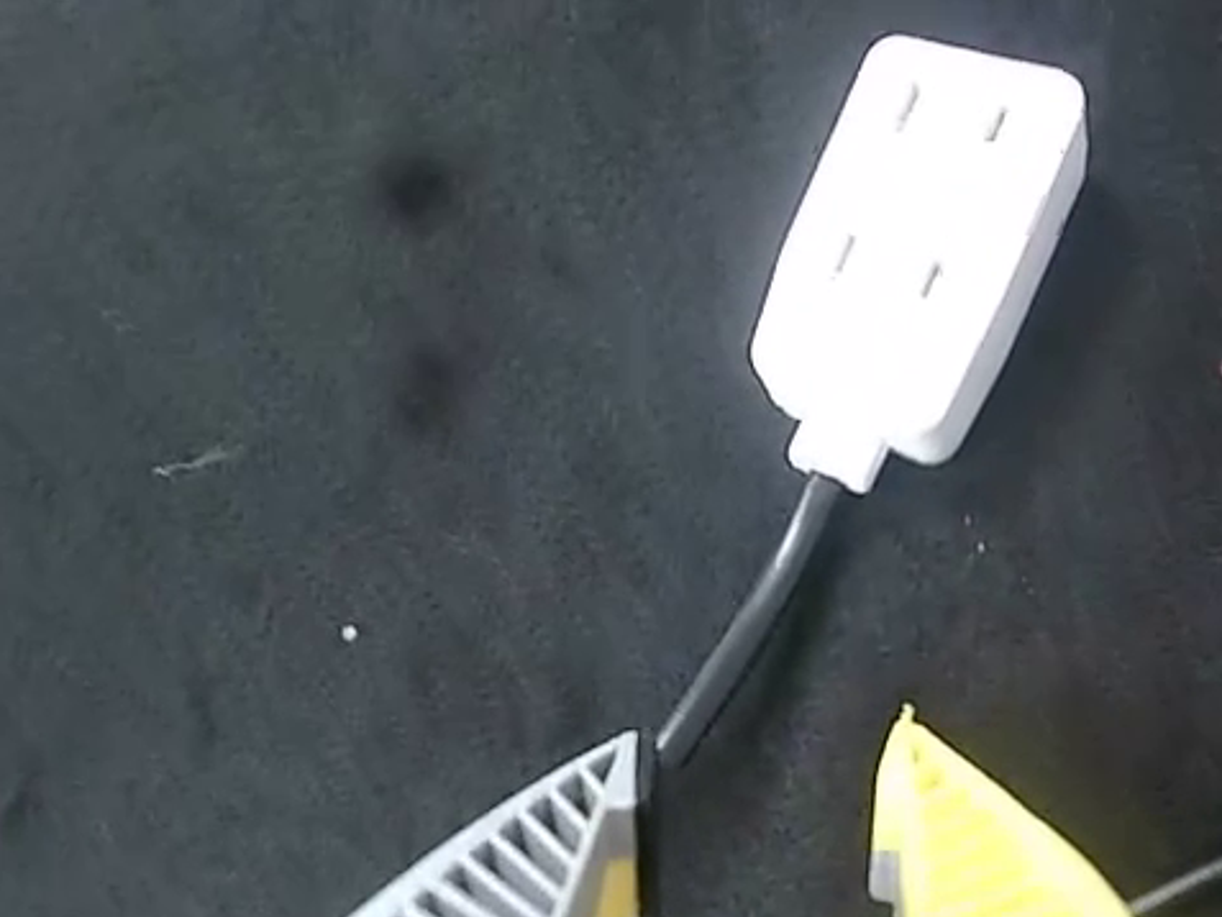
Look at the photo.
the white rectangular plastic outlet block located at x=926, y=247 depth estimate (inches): 6
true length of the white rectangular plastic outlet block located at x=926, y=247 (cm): 6
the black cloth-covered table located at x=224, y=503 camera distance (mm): 198
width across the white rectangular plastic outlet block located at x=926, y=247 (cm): 3
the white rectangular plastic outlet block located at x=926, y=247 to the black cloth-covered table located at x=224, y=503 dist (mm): 123
